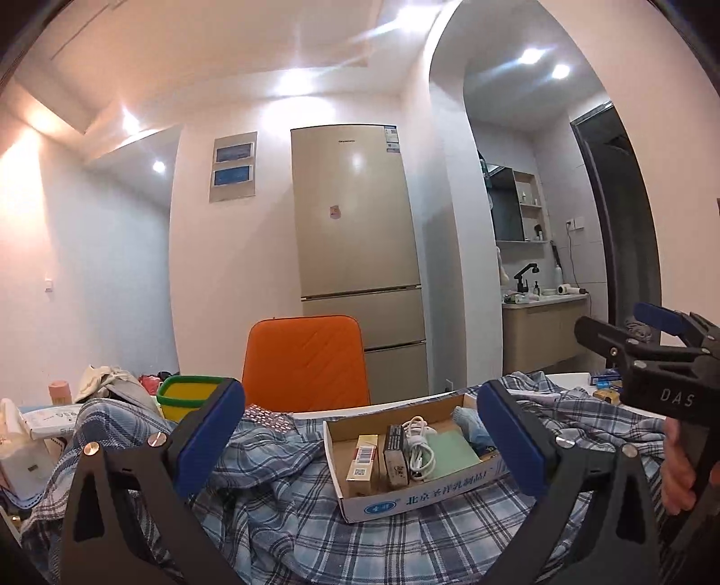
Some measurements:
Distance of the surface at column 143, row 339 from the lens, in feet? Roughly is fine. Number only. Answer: 8
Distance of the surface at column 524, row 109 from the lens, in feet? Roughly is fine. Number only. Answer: 5
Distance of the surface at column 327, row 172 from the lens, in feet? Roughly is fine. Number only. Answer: 4
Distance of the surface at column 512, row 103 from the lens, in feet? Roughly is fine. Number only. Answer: 5
